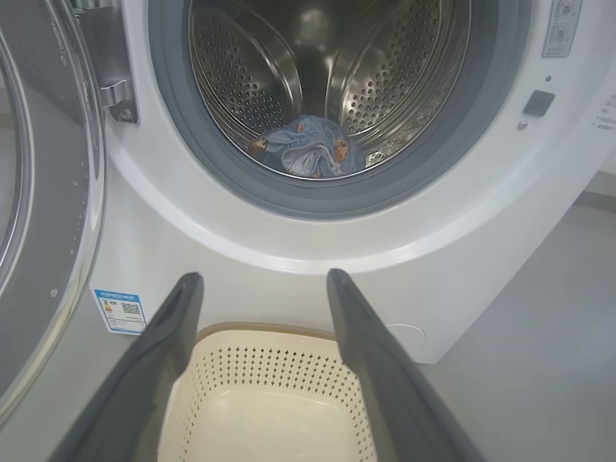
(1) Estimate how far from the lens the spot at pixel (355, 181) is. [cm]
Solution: Its depth is about 38.2 cm.
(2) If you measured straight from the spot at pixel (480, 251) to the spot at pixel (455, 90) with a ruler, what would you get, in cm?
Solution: My estimate is 19.2 cm.
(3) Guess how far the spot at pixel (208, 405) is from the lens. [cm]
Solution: Looks like 45.3 cm.
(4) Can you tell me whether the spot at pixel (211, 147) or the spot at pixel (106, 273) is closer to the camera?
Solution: The spot at pixel (211, 147) is closest.
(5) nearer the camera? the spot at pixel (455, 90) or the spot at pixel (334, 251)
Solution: It's the spot at pixel (455, 90).
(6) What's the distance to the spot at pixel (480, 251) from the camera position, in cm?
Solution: Its depth is about 39.9 cm.
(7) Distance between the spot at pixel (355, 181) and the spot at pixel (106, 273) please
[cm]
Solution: roughly 35.2 cm
